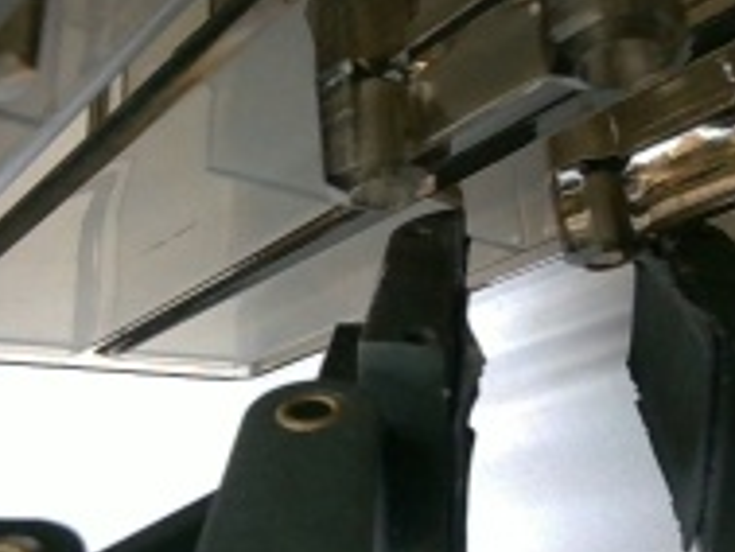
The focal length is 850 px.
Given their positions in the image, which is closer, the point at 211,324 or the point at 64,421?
the point at 211,324

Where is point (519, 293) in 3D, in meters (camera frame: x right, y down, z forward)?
(0.024, 0.003, 0.129)

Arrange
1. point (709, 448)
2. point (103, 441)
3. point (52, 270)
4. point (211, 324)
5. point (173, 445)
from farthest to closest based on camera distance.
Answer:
1. point (103, 441)
2. point (173, 445)
3. point (211, 324)
4. point (52, 270)
5. point (709, 448)

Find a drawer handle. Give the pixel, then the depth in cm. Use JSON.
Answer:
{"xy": [698, 165], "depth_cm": 7.4}

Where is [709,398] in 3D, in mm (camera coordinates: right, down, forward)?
(28, 10, 67)

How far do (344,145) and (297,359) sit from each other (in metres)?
0.103

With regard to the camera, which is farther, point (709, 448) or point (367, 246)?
point (367, 246)

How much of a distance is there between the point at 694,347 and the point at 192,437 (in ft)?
0.487

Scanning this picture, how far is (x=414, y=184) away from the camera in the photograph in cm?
6.5

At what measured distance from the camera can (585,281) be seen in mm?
119

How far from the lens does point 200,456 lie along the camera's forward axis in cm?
19.6

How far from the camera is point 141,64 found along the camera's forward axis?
0.073 m

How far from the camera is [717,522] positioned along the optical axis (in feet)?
0.233

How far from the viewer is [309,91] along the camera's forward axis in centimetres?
7.0

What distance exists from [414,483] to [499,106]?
0.104ft

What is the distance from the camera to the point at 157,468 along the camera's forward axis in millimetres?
211

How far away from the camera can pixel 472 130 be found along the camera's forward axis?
65 millimetres
